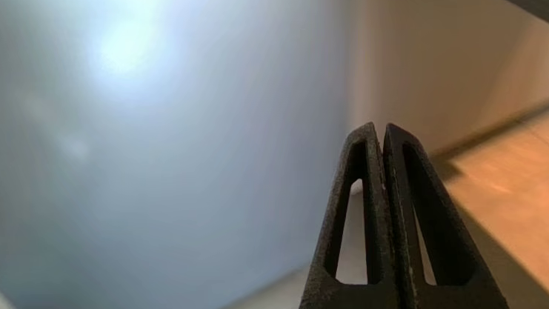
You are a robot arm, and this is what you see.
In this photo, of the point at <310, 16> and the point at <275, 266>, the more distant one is the point at <275, 266>.
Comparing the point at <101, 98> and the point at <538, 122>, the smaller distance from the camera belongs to the point at <101, 98>.
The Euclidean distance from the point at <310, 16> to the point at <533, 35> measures 69.9 centimetres.
